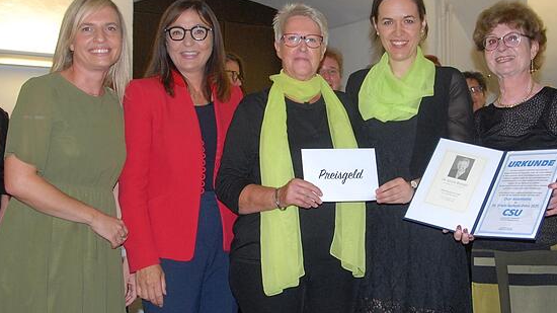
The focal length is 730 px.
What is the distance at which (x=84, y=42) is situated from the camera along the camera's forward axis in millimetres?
2490

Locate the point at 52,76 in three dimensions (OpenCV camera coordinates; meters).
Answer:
(-0.75, -0.27, 2.45)

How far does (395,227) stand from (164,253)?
82cm

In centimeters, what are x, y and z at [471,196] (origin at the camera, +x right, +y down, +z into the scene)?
(66, 13, 247)

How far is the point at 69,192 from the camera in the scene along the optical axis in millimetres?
2436

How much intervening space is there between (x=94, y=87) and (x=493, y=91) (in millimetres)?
4698

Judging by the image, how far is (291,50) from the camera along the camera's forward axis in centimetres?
260

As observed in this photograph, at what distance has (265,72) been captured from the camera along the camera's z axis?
7081 millimetres

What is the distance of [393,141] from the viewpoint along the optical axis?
8.62 ft

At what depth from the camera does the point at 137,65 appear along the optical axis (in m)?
6.29

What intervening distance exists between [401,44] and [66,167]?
1.26 m

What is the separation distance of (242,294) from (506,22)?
1377 millimetres

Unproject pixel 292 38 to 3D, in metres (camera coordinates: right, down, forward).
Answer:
(0.05, -0.41, 2.59)

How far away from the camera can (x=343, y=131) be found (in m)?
2.54

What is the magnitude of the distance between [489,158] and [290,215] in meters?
0.71

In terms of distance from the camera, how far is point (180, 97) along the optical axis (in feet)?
8.57

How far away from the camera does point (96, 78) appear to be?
8.33 feet

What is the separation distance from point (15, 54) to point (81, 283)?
273 centimetres
